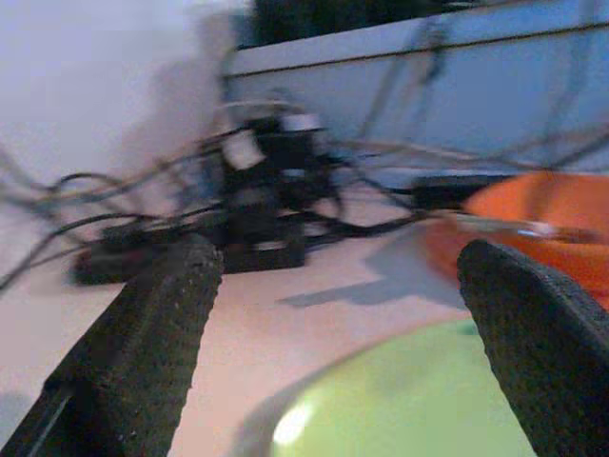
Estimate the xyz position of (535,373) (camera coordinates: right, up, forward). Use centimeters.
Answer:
(4.2, -2.6, 7.1)

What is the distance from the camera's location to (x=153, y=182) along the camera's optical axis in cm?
56.8

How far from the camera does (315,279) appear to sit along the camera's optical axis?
0.373 metres

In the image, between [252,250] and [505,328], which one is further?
[252,250]

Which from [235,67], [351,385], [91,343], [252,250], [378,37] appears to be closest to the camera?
[91,343]

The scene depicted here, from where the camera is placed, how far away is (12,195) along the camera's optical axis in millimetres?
428

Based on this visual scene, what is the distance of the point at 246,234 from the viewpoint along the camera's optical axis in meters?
0.391

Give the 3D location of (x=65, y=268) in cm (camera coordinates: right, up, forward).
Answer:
(-27.6, -3.9, 43.8)

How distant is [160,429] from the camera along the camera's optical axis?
0.069 metres

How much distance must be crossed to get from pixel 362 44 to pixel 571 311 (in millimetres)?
539

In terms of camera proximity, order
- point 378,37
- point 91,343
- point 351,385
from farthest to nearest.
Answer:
1. point 378,37
2. point 351,385
3. point 91,343

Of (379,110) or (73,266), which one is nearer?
(73,266)

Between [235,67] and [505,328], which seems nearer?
[505,328]

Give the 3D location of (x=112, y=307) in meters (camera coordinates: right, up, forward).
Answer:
(-0.035, -0.013, 0.070)

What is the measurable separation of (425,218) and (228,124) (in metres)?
0.356

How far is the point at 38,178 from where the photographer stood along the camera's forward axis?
446 millimetres

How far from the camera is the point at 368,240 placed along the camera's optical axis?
43.7 cm

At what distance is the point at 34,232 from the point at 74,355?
485 mm

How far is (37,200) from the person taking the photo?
1.459ft

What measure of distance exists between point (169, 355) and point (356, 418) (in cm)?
16.7

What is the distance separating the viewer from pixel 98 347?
61 mm

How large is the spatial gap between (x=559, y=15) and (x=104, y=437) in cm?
53.3

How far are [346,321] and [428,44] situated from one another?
37.6 cm
